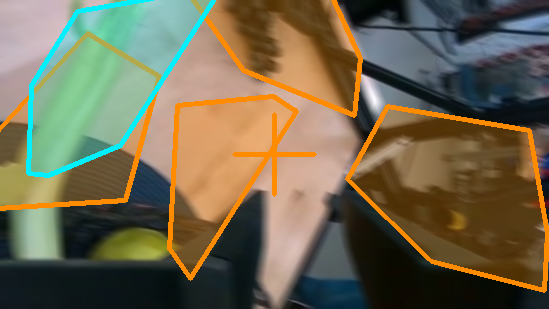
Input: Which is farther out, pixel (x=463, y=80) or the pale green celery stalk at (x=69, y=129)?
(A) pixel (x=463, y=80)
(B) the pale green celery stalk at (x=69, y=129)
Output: A
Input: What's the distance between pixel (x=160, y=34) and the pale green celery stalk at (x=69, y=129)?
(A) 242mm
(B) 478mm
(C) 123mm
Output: A
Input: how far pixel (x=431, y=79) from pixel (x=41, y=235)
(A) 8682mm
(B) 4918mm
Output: B
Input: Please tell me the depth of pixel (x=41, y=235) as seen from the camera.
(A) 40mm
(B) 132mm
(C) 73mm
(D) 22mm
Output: B
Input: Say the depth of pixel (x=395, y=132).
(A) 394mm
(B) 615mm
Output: B
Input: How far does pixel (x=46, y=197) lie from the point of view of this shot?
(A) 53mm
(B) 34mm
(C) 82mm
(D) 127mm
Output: D
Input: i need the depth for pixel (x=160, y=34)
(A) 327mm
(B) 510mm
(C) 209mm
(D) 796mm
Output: A
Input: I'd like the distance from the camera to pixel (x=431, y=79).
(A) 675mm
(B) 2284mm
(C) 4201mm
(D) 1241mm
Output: C
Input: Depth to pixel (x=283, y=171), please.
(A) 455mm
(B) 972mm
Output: A
